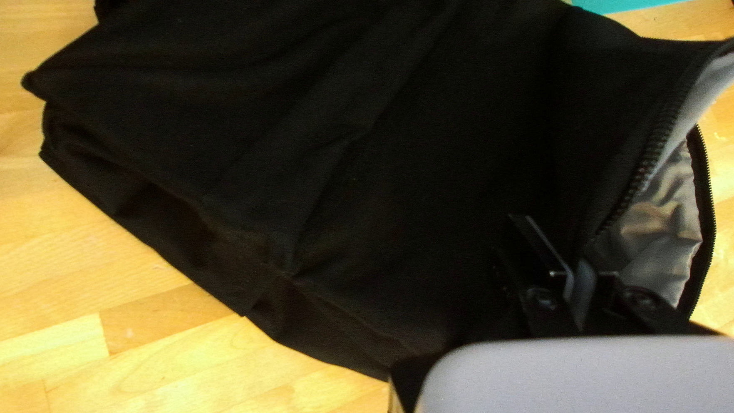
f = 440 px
i need the depth for the spot at 26,48
A) 29.7 cm
B) 14.5 cm
A)
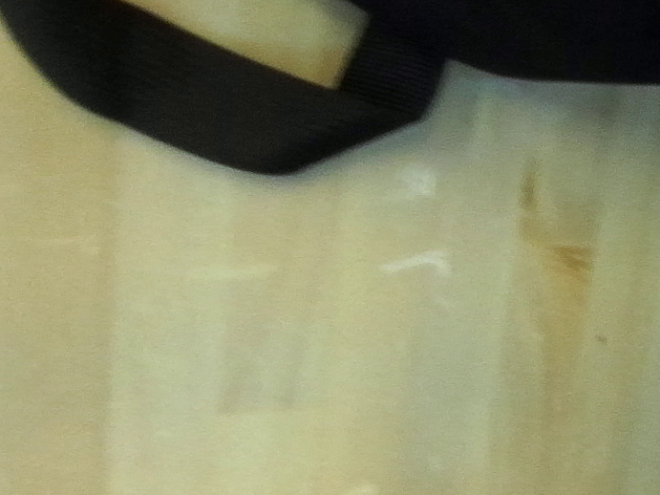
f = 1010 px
i need the depth for the spot at 575,436
A) 31.4 cm
B) 283.9 cm
C) 136.3 cm
D) 65.4 cm
A)
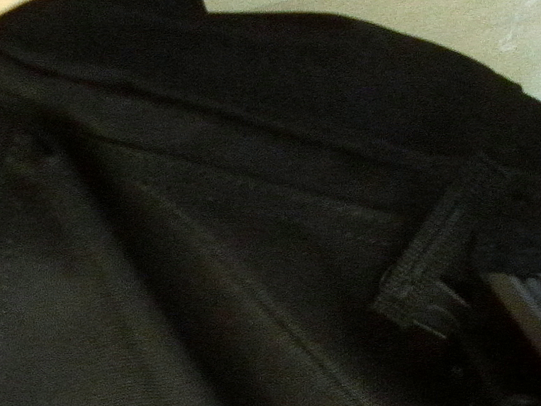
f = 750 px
i need the depth for the spot at 294,0
A) 9.8 cm
B) 29.6 cm
C) 17.1 cm
D) 51.2 cm
B)
